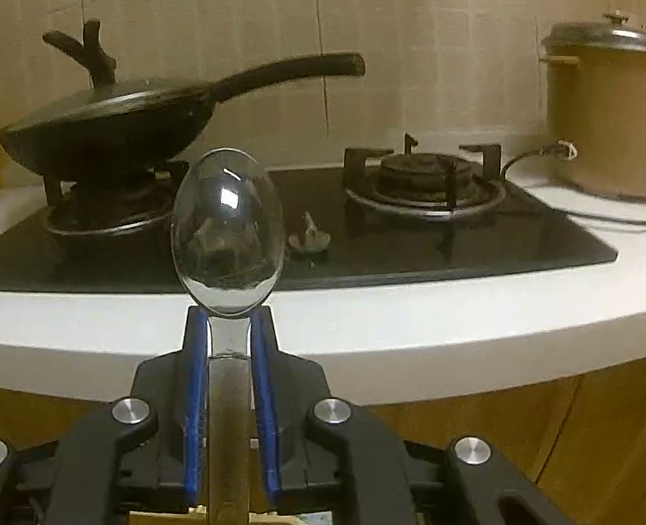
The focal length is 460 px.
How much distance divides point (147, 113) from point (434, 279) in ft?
1.10

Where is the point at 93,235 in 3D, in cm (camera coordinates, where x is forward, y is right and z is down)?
(49.6, -27.3, -2.9)

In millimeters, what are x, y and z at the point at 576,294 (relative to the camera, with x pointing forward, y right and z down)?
(348, 219, 32)

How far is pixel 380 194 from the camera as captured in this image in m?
0.56

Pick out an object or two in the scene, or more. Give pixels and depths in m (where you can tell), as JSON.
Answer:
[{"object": "lidded wok", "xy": [122, 124], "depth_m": 0.434}, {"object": "metal spoon", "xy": [228, 228]}, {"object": "black gas hob", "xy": [380, 242], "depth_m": 0.456}, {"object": "brown rice cooker", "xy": [611, 118], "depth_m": 0.526}, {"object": "white counter", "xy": [380, 317], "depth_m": 0.342}]

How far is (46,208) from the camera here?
0.60m

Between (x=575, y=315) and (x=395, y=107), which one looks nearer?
(x=575, y=315)

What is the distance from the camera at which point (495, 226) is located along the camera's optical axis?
1.581 feet

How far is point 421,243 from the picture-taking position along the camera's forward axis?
0.45 m

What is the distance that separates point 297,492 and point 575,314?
325 mm

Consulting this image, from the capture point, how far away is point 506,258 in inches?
16.16

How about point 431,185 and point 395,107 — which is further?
point 395,107

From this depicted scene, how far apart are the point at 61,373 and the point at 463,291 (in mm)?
326

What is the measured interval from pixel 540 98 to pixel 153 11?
781 mm

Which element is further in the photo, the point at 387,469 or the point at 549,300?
the point at 549,300

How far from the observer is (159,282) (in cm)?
38.9

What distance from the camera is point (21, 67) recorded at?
2.355 ft

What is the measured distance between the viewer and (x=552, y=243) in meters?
0.43
